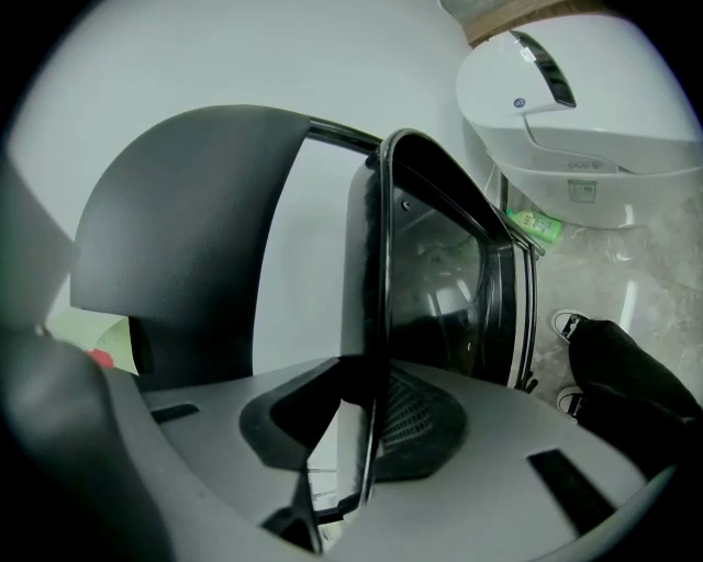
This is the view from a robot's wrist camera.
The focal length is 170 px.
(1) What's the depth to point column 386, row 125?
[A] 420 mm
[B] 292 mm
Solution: [B] 292 mm
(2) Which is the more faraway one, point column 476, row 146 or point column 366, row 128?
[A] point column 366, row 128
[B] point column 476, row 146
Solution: [B] point column 476, row 146
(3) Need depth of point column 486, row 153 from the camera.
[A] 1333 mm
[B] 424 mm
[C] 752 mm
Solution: [B] 424 mm
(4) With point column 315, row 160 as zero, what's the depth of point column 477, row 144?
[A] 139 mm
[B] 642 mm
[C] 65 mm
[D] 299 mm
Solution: [A] 139 mm
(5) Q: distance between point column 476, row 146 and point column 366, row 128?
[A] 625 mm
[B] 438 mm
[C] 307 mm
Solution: [B] 438 mm
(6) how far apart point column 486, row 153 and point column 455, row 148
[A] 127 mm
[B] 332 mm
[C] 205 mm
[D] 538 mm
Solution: [C] 205 mm
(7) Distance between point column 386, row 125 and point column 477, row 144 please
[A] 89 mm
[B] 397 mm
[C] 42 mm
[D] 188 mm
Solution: [B] 397 mm
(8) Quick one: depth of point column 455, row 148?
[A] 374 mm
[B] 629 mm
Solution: [A] 374 mm
